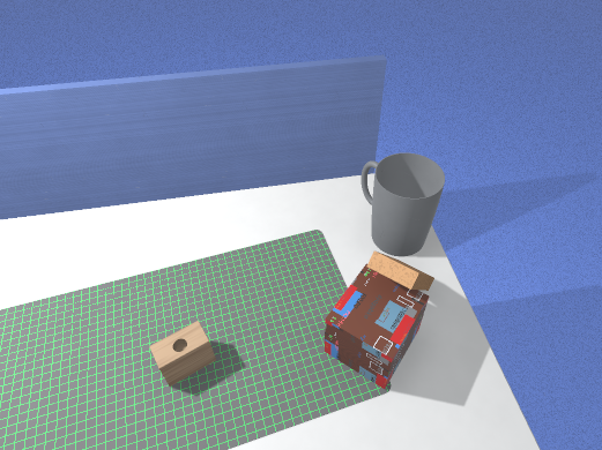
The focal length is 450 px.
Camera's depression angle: 48 deg
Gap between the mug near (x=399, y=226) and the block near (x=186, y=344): 0.284 m
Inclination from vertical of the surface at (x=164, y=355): 90 deg
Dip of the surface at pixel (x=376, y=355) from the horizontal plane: 89 deg
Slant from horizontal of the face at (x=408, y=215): 89 deg
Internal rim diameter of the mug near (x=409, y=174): 0.095 m
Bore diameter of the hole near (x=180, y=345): 0.017 m
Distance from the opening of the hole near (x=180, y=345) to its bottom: 0.012 m
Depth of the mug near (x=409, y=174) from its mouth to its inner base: 0.127 m
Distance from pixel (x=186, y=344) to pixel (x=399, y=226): 0.321 m
